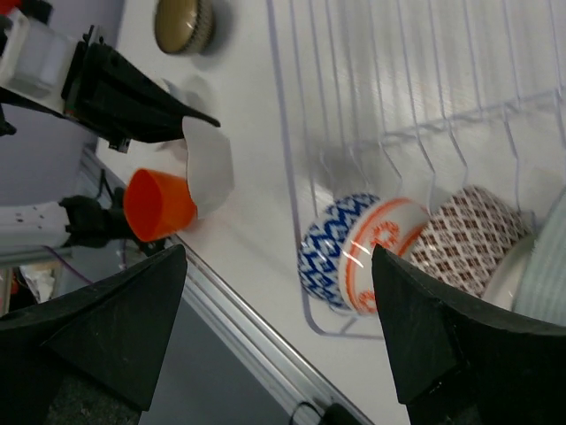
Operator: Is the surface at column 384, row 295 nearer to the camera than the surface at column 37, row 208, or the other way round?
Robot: The surface at column 384, row 295 is closer.
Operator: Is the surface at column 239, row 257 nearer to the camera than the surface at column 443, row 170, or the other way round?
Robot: The surface at column 443, row 170 is closer.
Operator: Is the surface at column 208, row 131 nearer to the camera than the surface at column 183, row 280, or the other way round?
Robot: The surface at column 183, row 280 is closer.
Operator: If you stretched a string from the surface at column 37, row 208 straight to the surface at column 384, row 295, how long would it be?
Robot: Best guess: 615 millimeters.
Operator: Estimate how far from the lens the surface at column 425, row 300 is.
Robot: Roughly 90 millimeters from the viewpoint.
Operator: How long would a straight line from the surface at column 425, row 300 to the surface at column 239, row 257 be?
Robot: My estimate is 469 millimeters.
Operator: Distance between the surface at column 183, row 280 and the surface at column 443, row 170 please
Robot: Straight line: 297 millimeters.
